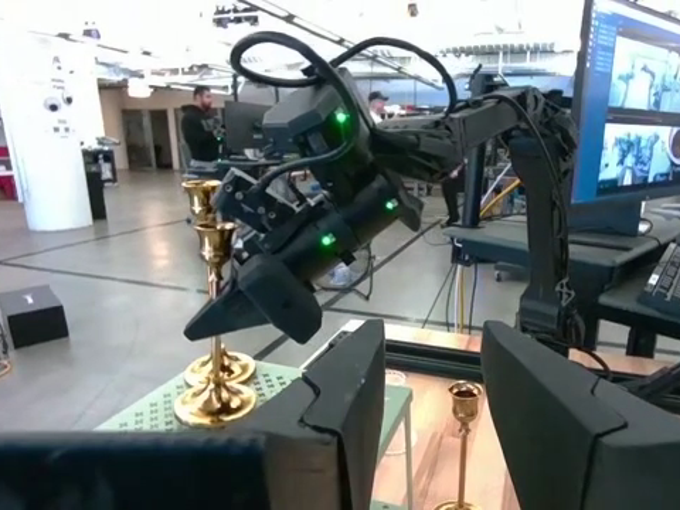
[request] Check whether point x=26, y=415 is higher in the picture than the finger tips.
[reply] No.
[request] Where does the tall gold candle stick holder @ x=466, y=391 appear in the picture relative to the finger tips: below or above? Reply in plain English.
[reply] In the picture, the tall gold candle stick holder @ x=466, y=391 is below the finger tips.
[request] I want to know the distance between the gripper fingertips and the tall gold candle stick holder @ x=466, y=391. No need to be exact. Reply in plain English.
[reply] Something like 342 mm.
